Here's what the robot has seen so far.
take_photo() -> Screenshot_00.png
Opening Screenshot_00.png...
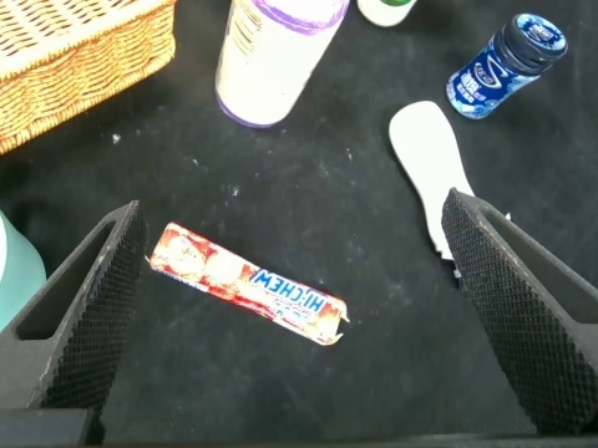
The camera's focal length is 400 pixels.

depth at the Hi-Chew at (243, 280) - 24.8 cm.
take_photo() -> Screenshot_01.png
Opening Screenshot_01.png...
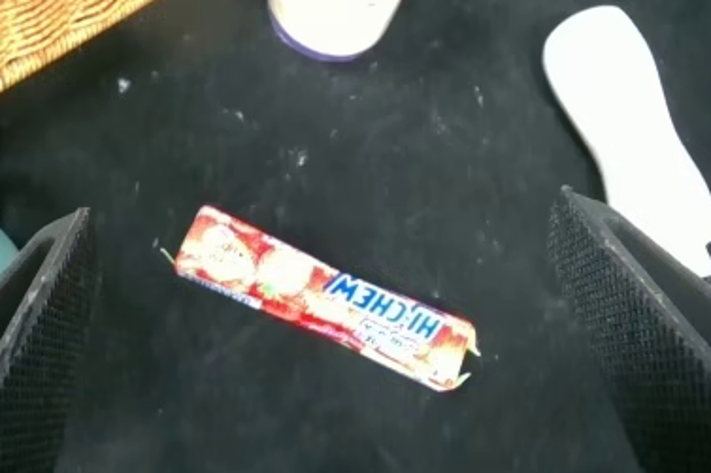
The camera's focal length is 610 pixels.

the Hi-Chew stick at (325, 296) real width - 2.6 cm.
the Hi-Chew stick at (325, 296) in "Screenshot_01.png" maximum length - 12.5 cm.
